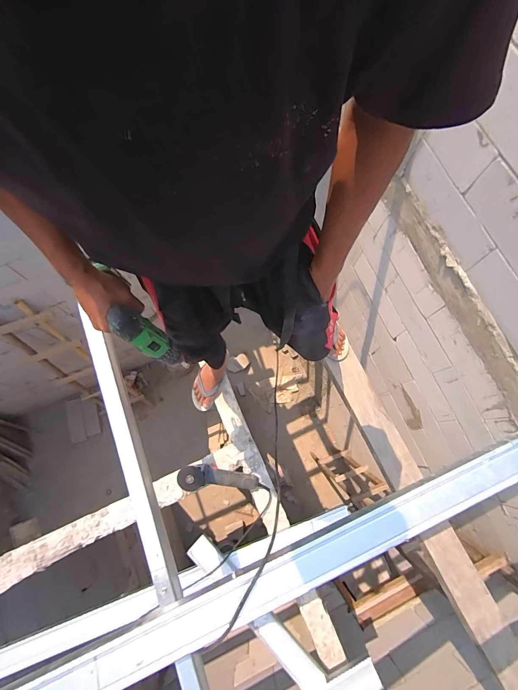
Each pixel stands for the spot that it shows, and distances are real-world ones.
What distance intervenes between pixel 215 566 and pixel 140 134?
1.271m

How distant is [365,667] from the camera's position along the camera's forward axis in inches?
39.99

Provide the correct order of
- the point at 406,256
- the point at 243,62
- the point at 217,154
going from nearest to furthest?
the point at 243,62, the point at 217,154, the point at 406,256

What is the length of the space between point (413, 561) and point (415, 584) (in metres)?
0.300

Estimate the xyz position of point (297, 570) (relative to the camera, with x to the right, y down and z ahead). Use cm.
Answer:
(7.4, 43.2, 60.4)

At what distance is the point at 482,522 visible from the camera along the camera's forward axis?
2.066 m

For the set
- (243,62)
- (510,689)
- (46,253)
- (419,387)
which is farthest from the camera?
(419,387)

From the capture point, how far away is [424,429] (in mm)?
2325

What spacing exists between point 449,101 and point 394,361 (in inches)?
90.06

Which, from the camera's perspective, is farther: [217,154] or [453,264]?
[453,264]

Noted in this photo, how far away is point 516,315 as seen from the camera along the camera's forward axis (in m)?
1.335

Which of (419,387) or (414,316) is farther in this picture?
(419,387)

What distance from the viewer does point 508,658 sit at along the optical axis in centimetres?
106.5

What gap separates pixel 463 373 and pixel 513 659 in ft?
3.821

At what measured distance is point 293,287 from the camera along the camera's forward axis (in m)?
0.543

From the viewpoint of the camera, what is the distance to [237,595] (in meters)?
0.587

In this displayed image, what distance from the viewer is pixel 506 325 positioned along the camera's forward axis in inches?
54.79

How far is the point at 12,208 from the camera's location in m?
0.417

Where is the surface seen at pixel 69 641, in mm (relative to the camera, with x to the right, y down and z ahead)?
(-708, 1109, 1173)

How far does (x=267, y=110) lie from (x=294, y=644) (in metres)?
1.419

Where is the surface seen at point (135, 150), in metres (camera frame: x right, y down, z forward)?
(-0.073, -0.115, 0.191)

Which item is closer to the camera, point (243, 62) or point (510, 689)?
point (243, 62)

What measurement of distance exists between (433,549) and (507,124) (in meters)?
1.502
